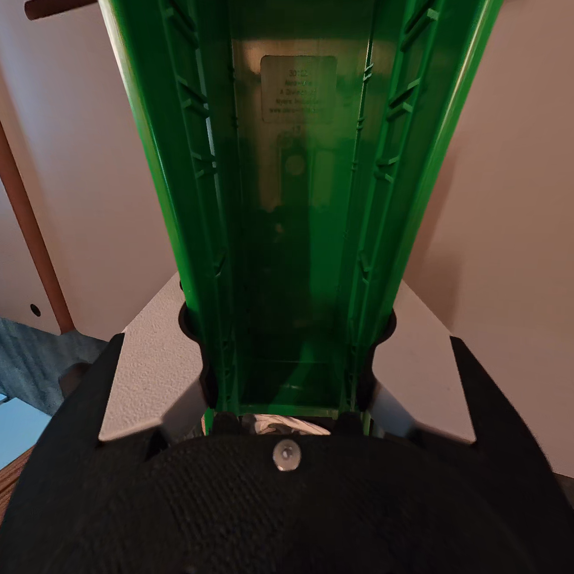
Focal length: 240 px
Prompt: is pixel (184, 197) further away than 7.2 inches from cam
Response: no

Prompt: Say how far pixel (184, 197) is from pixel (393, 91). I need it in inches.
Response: roughly 3.8 inches

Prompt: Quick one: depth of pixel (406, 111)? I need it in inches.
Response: The depth is 3.5 inches.

